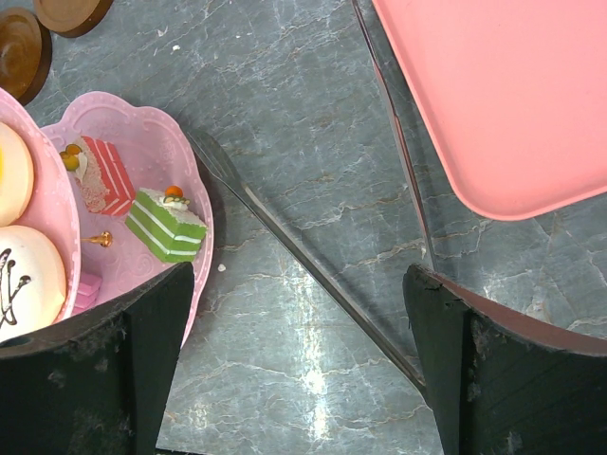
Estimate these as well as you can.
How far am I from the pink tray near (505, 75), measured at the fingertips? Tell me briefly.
Approximately 19.4 cm.
